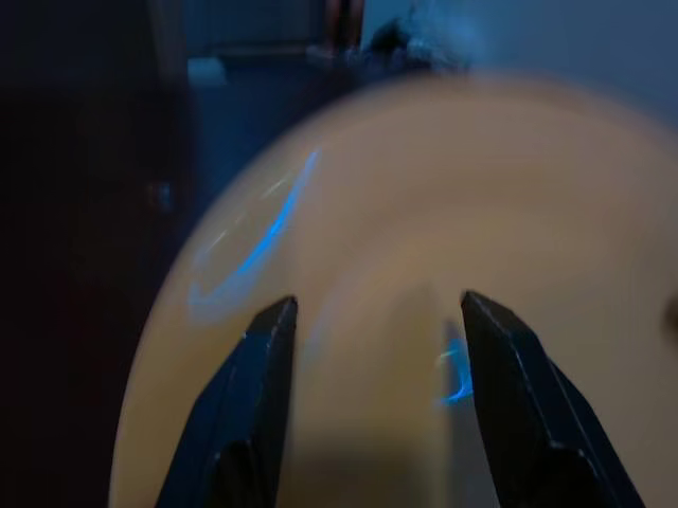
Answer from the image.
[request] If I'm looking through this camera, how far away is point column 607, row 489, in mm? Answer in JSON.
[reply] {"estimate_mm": 63}
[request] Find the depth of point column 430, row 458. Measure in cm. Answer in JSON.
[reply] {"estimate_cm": 10.8}
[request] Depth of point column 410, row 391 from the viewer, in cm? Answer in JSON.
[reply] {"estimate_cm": 11.7}
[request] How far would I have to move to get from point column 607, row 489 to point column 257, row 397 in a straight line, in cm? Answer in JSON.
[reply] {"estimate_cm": 5.5}
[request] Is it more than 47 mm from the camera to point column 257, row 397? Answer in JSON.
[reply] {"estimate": true}
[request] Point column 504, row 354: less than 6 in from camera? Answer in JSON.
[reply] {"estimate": true}
